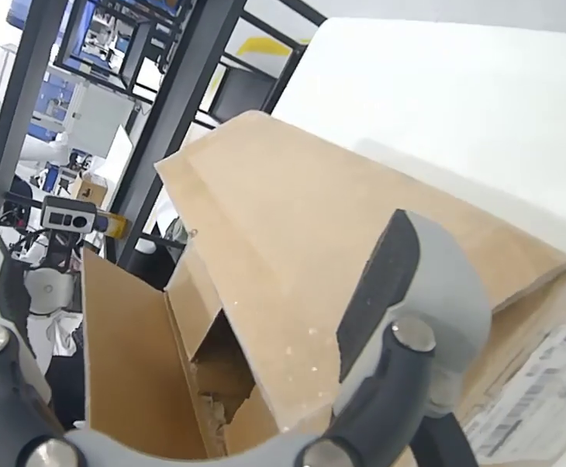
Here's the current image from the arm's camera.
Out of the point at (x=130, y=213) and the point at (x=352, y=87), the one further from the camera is the point at (x=130, y=213).
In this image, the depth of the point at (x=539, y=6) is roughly 98.7 cm.
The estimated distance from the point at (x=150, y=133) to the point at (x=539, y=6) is 107.5 cm.
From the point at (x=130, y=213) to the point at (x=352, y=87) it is 61.9 cm.
